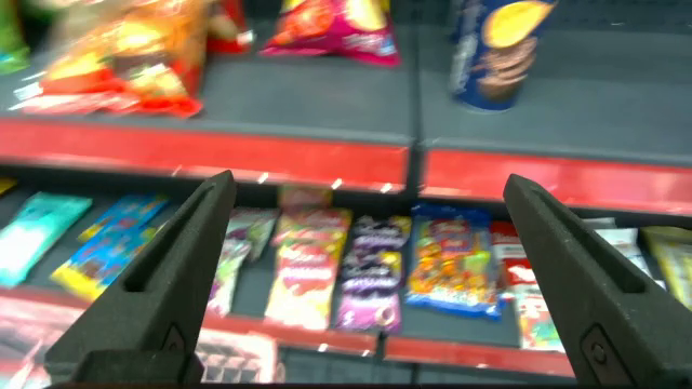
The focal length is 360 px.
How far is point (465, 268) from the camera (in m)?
0.667
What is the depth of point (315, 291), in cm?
65.1
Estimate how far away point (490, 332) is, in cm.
62.1
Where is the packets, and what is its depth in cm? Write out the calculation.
Location: (357, 269)
Edge pixels: (341, 269), (402, 275)
Apparent size = √((402 − 341)² + (275 − 269)²) = 61 px
Physical size ≈ 11.7 cm
Distance = focal length × physical size ÷ apparent size = 360 × 11.7 ÷ 61 = 69.0 cm
